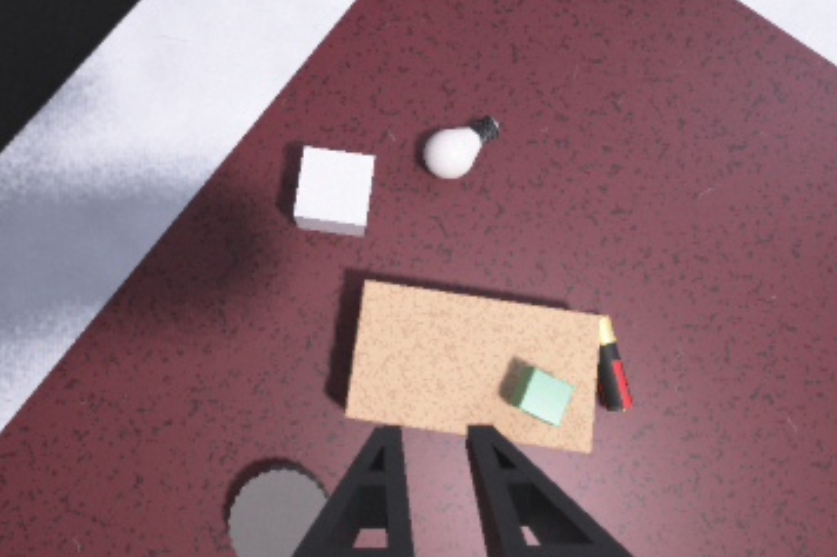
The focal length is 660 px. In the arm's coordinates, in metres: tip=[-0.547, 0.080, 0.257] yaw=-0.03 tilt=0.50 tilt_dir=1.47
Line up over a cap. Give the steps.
Cap: at (273, 515)
Where the gripper would land: (371, 373)
Gap right in the picture ≈ -0.050 m
Gap up in the picture ≈ -0.071 m
Picture right, in the arm's axes = (cos(yaw), sin(yaw)) = (cos(-0.03), sin(-0.03)) = (1.000, -0.030)
Picture up, in the arm's axes = (-sin(yaw), cos(yaw)) = (0.030, 1.000)
Move = gap right * picture right + gap up * picture up = -0.050 * (1.000, -0.030) + (-0.071) * (0.030, 1.000) = (-0.052, -0.069) m
Goal = tip + move = (-0.547, 0.080) + (-0.052, -0.069) = (-0.599, 0.011) m
Length of the move = sqrt((-0.052)^2 + (-0.069)^2) = 0.086 m
Lined up to begin with (within 0.02 m)? 0.086 >= 0.02, so no
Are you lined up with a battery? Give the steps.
Battery: at (612, 370)
Where the gripper would land: (371, 373)
Gap right in the picture ≈ 0.131 m
Gap up in the picture ≈ -0.001 m
Picture right, in the arm's axes = (cos(yaw), sin(yaw)) = (cos(-0.03), sin(-0.03)) = (1.000, -0.030)
Picture up, in the arm's axes = (-sin(yaw), cos(yaw)) = (0.030, 1.000)
Move = gap right * picture right + gap up * picture up = 0.131 * (1.000, -0.030) + (-0.001) * (0.030, 1.000) = (0.131, -0.005) m
Goal = tip + move = (-0.547, 0.080) + (0.131, -0.005) = (-0.416, 0.075) m
Length of the move = sqrt(0.131^2 + (-0.005)^2) = 0.131 m
Lined up (within 0.02 m)? 0.131 >= 0.02, so no
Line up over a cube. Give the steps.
Cube: at (541, 396)
Where the gripper would land: (371, 373)
Gap right in the picture ≈ 0.079 m
Gap up in the picture ≈ -0.011 m
Picture right, in the arm's axes = (cos(yaw), sin(yaw)) = (cos(-0.03), sin(-0.03)) = (1.000, -0.030)
Picture up, in the arm's axes = (-sin(yaw), cos(yaw)) = (0.030, 1.000)
Move = gap right * picture right + gap up * picture up = 0.079 * (1.000, -0.030) + (-0.011) * (0.030, 1.000) = (0.079, -0.013) m
Goal = tip + move = (-0.547, 0.080) + (0.079, -0.013) = (-0.468, 0.067) m
Length of the move = sqrt(0.079^2 + (-0.013)^2) = 0.080 m
Lined up to begin with (within 0.02 m)? 0.080 >= 0.02, so no
